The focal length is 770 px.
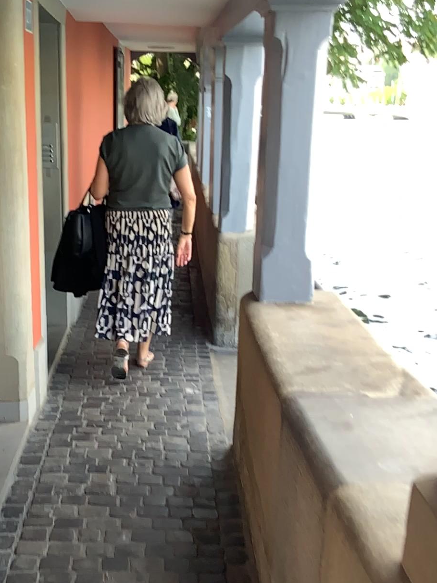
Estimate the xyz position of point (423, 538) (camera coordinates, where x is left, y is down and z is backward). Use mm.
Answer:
(-318, 382, -1185)

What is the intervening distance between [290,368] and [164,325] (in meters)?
2.12

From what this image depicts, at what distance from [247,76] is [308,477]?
326 cm

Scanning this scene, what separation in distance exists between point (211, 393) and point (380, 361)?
73.3 inches

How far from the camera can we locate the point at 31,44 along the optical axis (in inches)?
130

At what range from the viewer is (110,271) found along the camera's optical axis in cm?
427

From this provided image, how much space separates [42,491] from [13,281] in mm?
966

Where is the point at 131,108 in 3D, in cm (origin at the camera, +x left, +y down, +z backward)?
(46, -96, -413)

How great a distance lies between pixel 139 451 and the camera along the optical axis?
3397 millimetres

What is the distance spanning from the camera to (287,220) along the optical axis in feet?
10.2

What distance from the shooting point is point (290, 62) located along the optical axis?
2973 mm

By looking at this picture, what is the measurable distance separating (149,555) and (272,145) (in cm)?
164

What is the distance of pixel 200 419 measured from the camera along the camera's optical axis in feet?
12.5

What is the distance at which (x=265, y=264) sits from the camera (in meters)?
3.19

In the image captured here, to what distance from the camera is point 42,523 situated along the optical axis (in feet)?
9.00

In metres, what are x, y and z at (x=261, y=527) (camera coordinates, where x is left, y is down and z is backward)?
(-0.13, 0.73, -2.34)

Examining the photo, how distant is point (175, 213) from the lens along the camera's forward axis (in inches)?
170
